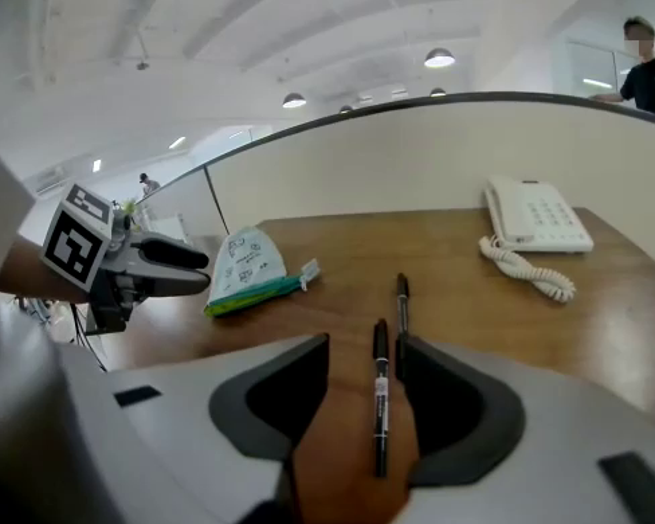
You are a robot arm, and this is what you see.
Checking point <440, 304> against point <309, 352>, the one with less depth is point <309, 352>.
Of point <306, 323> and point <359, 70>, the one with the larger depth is point <359, 70>.
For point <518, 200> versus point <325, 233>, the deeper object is point <325, 233>.
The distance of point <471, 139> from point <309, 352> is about 19.7 in.
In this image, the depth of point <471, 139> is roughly 12.6 in.
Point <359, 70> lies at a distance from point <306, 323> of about 229.8 in.
